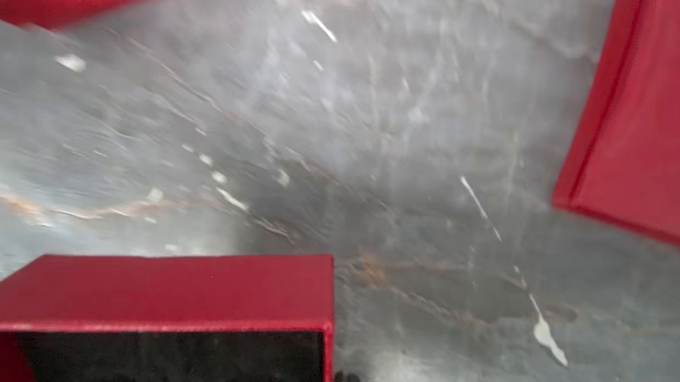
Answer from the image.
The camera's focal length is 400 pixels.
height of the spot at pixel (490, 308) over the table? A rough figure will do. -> approximately 0 cm
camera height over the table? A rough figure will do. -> approximately 15 cm
